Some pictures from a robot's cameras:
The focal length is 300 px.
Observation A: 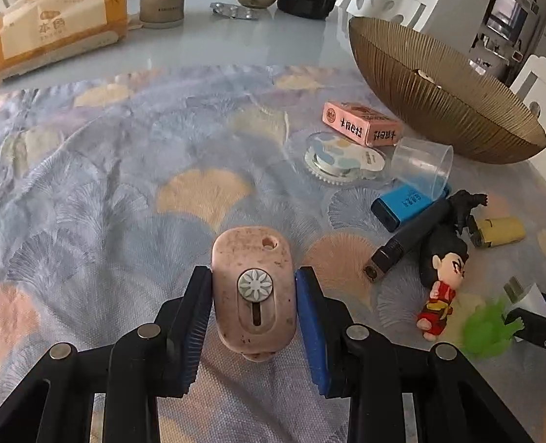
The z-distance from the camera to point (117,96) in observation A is 22.0 cm.
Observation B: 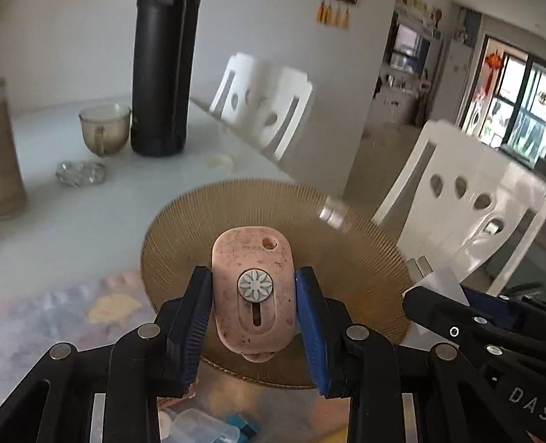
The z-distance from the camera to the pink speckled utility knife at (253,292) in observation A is 11.1 cm.
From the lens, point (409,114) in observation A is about 23.2 cm away.
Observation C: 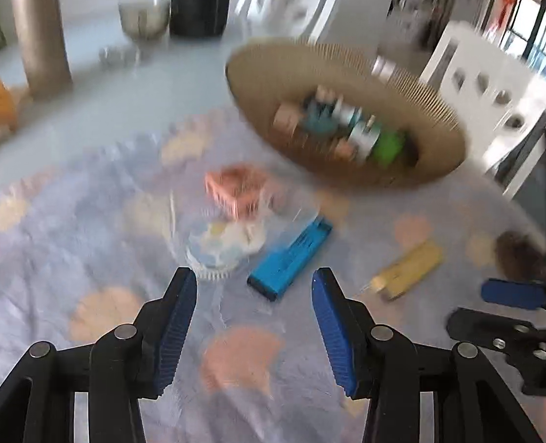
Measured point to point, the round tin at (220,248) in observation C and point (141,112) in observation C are 21.8 cm apart.
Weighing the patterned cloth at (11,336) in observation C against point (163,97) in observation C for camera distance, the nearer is the patterned cloth at (11,336) in observation C.
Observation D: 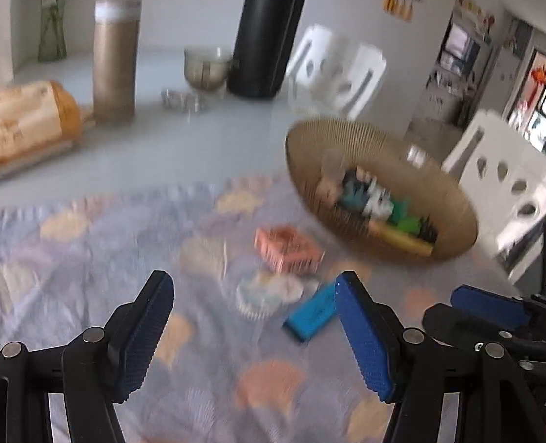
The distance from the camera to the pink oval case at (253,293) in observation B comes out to 11.5 cm.
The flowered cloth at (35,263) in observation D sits 20.6 cm from the camera.
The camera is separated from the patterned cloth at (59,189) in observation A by 15.2 cm.
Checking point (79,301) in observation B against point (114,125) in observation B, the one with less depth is point (79,301) in observation B.
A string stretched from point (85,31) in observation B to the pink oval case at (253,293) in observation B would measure 91.2 cm.
